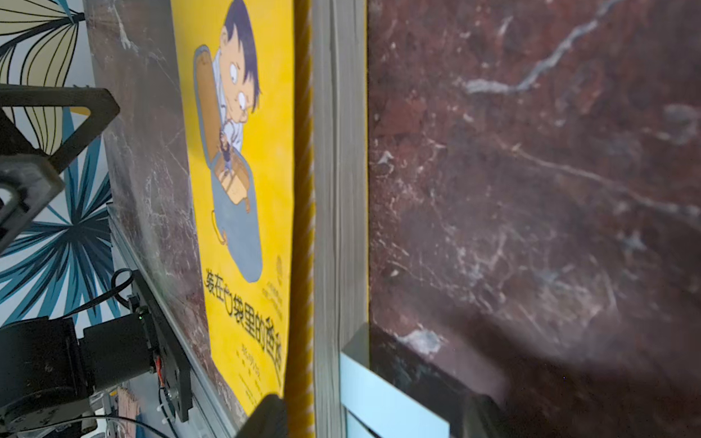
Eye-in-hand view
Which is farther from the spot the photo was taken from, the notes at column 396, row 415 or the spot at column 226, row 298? the spot at column 226, row 298
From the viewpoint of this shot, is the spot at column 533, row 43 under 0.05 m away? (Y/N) N
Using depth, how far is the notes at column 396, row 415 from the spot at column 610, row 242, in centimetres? about 8.0 cm
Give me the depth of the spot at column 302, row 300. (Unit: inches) about 4.9 in
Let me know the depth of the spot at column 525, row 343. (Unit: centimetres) about 9.0 cm
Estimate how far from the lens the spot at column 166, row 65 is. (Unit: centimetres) about 27.3 cm
